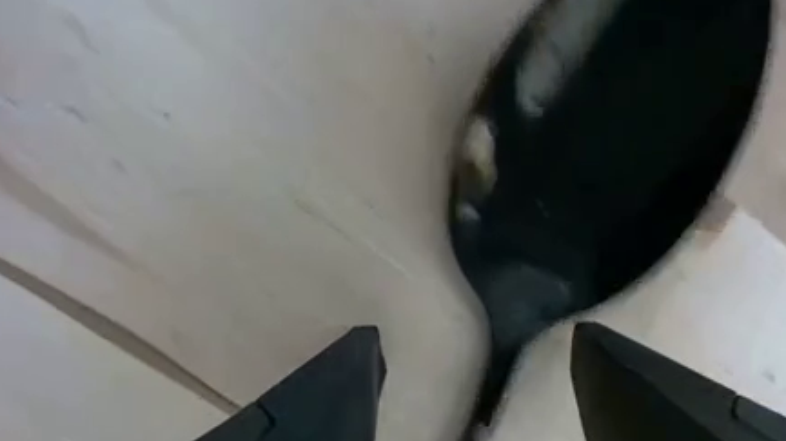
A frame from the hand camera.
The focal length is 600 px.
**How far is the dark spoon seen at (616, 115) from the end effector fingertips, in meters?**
0.048

